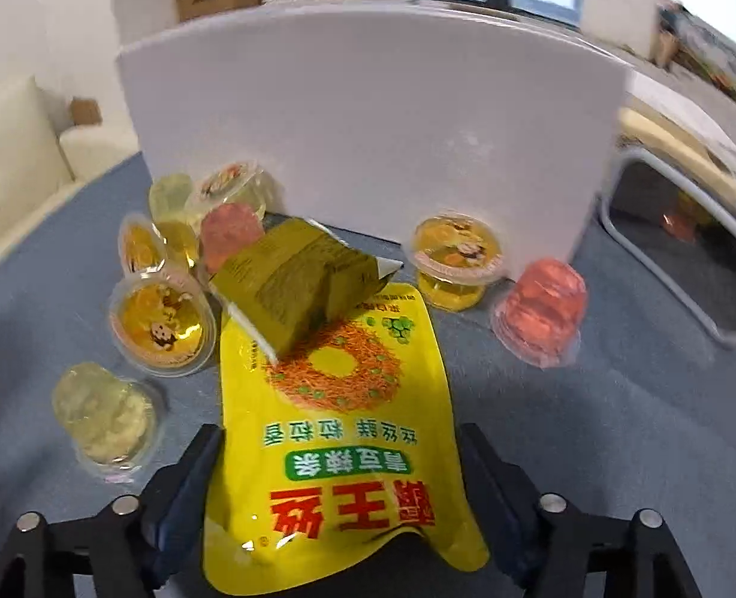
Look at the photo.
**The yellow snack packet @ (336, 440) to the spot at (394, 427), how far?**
It comes to 1.9cm.

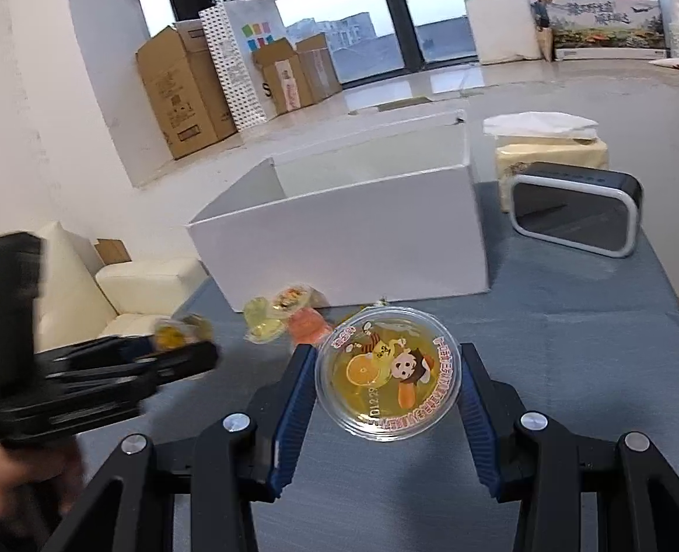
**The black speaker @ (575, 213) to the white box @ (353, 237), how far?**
It comes to 20.5cm.

